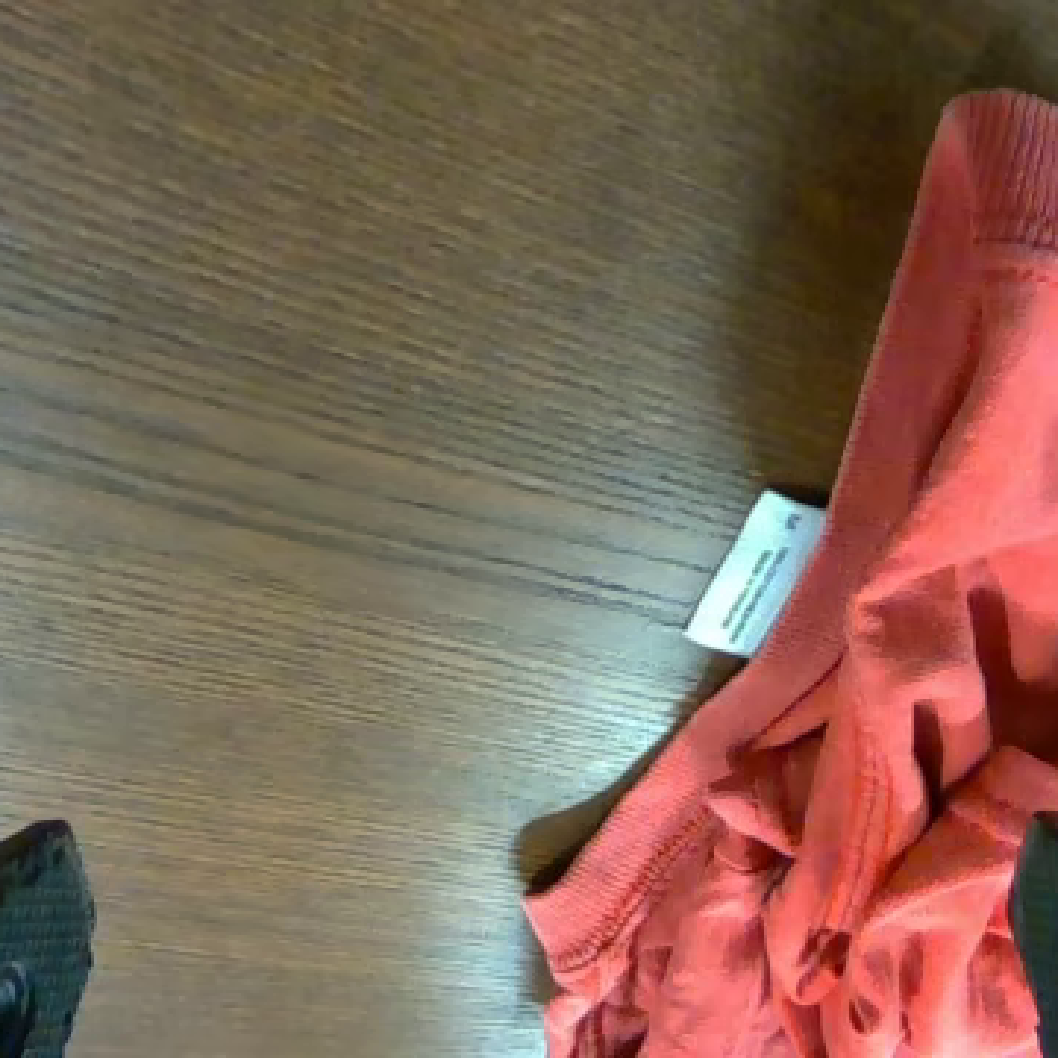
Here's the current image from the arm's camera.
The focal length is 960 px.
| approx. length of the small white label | 3cm. |
